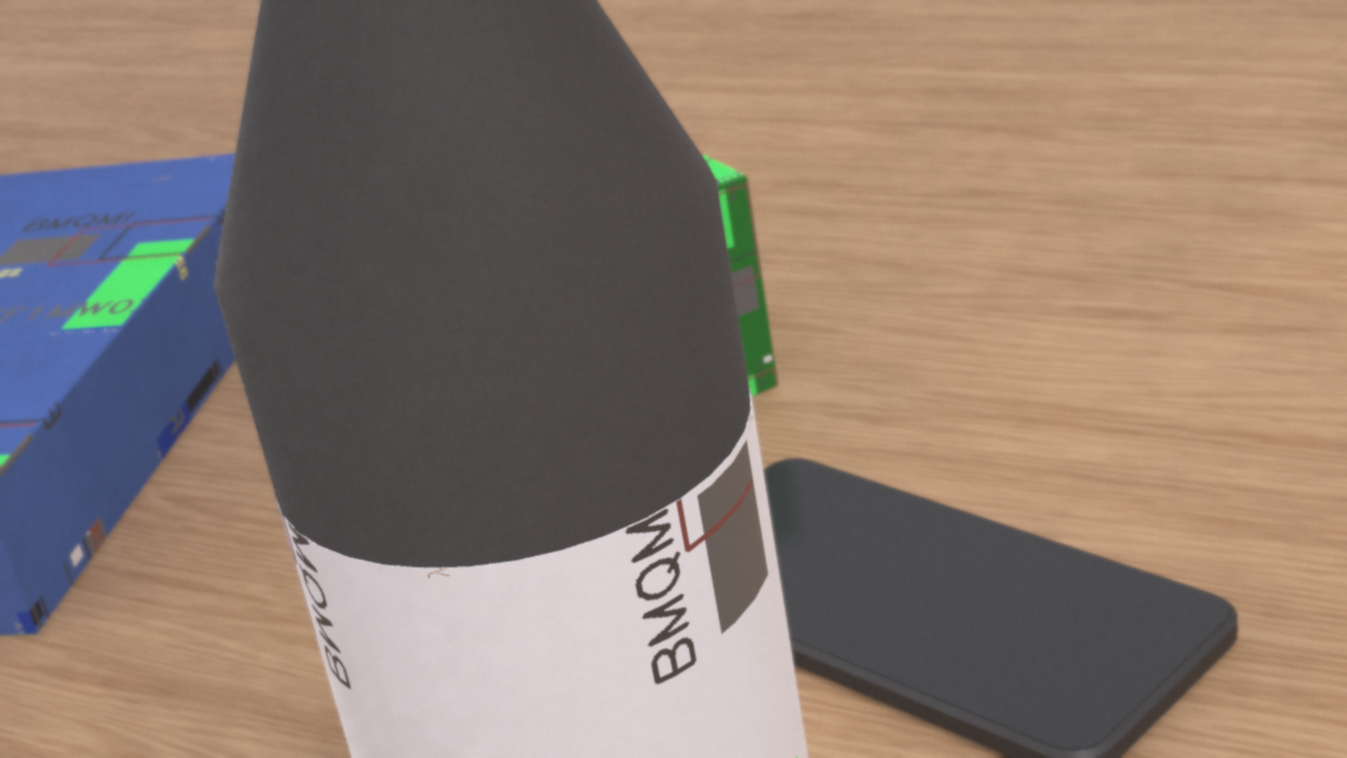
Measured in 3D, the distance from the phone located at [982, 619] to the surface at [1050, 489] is 7.4 cm.
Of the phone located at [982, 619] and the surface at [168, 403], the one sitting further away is the surface at [168, 403].
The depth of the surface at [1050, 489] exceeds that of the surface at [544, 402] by 28.2 cm.
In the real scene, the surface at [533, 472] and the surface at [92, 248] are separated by 45.8 cm, point to point.
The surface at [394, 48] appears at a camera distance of 25.9 cm.
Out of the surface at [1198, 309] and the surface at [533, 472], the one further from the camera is the surface at [1198, 309].
